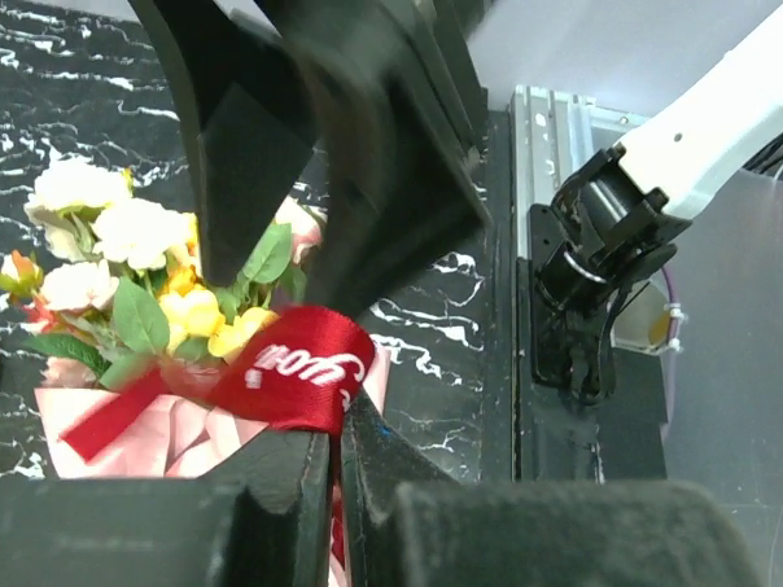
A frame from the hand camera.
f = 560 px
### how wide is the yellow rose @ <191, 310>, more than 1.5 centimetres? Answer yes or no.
Yes

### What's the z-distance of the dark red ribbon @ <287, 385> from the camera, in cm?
10.6 centimetres

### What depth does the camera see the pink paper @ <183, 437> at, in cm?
34.8 centimetres

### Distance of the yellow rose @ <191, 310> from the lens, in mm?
390 millimetres

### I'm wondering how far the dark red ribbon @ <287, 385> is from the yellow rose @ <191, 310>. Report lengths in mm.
300 millimetres

